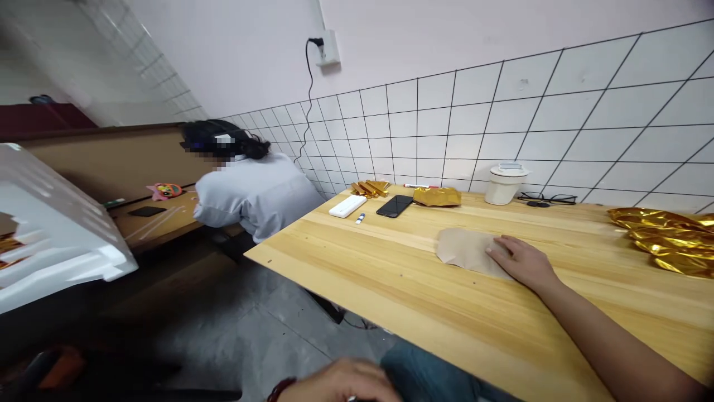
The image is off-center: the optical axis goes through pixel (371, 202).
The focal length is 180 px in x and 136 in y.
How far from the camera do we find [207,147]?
586 millimetres

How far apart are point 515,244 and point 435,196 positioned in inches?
11.83

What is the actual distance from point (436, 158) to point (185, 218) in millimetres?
1216

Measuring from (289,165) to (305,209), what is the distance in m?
0.258

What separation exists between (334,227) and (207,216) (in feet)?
1.820

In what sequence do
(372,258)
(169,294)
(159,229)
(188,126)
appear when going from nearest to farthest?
(372,258) → (188,126) → (159,229) → (169,294)

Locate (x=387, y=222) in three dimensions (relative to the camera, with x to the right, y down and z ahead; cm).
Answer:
(4.9, 8.1, 54.9)

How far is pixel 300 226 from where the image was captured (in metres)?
0.584

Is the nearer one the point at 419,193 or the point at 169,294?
the point at 419,193

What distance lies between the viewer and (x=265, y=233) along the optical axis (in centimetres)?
75.3

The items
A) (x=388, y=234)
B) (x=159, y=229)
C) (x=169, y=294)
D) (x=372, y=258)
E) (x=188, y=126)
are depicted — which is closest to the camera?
(x=372, y=258)

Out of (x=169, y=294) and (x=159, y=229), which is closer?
(x=159, y=229)

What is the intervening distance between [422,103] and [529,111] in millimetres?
277

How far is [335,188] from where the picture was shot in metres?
1.040

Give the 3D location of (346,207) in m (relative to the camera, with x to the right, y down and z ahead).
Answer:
(-0.087, 0.021, 0.609)

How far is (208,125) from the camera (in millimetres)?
590

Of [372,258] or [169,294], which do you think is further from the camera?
[169,294]

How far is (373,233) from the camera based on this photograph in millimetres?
515

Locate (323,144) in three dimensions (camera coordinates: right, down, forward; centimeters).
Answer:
(-22.9, -36.7, 83.3)

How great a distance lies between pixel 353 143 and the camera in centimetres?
75.9

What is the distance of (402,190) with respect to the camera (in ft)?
2.368

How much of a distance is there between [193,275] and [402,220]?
1.599 m

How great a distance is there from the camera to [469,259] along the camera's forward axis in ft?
1.289
